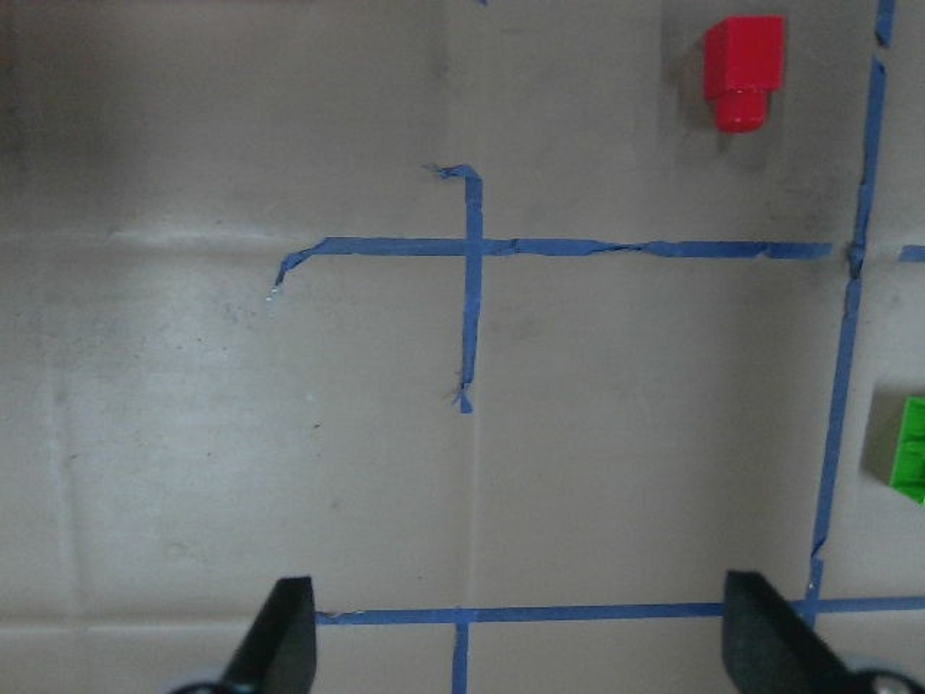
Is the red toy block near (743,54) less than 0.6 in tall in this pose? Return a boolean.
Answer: false
